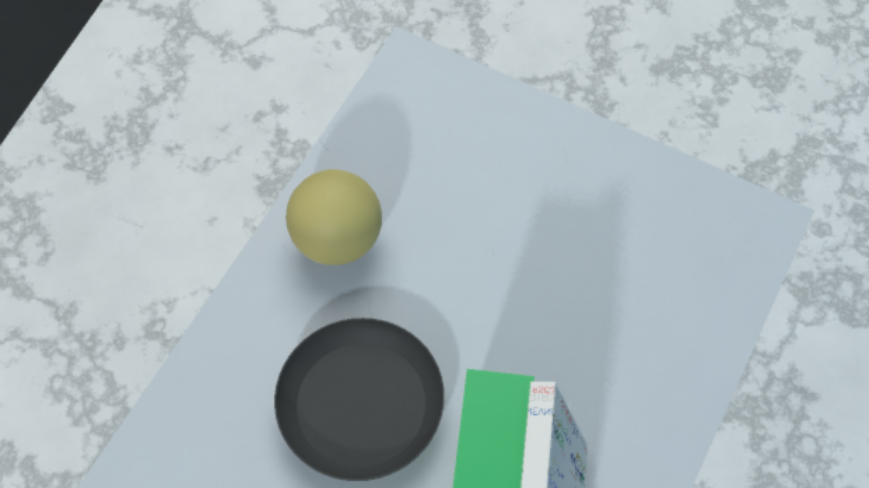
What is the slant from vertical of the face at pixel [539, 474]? 75 deg
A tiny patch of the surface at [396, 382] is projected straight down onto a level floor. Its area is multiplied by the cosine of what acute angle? 0 deg
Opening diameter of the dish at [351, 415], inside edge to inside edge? 10.9 cm
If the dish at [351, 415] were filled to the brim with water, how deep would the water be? 1.6 cm
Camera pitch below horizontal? 64 deg
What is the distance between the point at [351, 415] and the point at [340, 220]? 13.1 cm
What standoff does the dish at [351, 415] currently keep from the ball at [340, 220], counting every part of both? 4.0 cm
